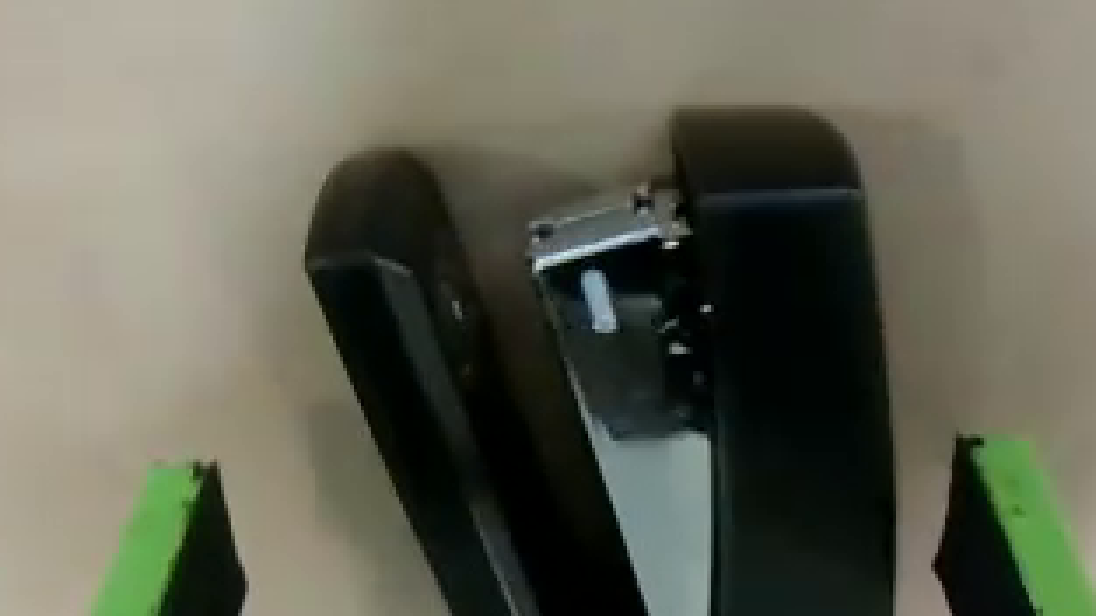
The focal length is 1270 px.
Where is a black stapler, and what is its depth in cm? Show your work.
Pixel: (656, 544)
Edge pixels: (428, 558), (893, 499)
Span in the image = sqrt((893 - 428)^2 + (558 - 499)^2) = 469 px
Physical span: about 5.0 cm
Distance = focal length * physical span / span in the image = 1270 * 5.0 / 469 = 13.5 cm
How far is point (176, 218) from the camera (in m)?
0.152
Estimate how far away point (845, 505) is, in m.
0.128
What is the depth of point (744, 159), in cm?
12.5
